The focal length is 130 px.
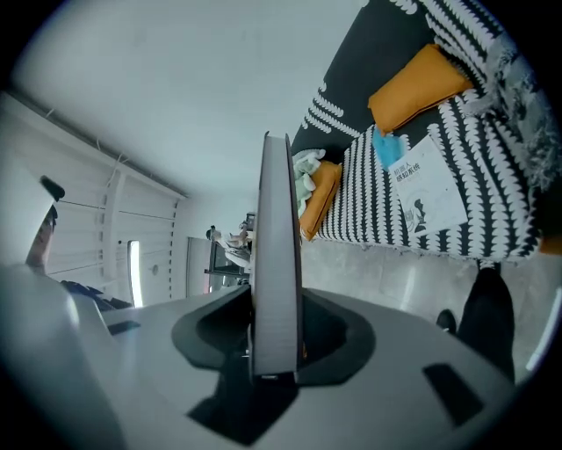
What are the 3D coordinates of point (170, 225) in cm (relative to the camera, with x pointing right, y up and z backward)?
(-256.7, 4.8, -280.5)

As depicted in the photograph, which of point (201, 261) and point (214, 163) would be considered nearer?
point (214, 163)

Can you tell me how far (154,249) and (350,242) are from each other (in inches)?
132.89

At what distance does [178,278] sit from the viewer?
2973 millimetres

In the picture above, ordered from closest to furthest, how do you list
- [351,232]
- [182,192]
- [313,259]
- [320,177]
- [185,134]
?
[351,232] → [320,177] → [185,134] → [313,259] → [182,192]

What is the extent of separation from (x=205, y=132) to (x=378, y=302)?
179.2cm

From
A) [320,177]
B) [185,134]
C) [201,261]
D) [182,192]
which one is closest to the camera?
[320,177]

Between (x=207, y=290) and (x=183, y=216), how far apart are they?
84.04 inches

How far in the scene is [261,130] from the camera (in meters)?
0.837

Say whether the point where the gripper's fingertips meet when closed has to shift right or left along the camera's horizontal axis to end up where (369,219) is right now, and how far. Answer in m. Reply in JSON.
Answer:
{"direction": "right", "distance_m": 0.408}

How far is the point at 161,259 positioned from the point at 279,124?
11.441 ft

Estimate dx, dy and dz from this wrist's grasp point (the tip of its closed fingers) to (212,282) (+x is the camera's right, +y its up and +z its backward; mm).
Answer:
(-1765, -1533, -3362)

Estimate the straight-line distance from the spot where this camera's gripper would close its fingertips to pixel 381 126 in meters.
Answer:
0.640

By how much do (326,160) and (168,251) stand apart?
3765 mm

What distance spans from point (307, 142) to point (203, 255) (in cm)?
358.2

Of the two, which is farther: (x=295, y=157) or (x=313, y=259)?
(x=313, y=259)

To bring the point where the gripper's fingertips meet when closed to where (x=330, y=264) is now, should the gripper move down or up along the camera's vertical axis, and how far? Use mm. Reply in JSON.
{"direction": "down", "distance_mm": 350}

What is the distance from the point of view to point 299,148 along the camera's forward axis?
0.862m

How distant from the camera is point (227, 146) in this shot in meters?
1.064

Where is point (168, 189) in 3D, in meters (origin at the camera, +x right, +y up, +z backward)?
(-2.140, 0.764, -2.203)

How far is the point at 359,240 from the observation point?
577 millimetres

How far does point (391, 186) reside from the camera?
37.9 cm

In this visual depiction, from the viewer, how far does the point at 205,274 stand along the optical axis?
3.344 m

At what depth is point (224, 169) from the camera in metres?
1.532

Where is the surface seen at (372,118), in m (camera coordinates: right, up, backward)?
(0.453, 0.505, -0.427)

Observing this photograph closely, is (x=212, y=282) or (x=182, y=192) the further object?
(x=212, y=282)

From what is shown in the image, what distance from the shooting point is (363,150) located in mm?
532
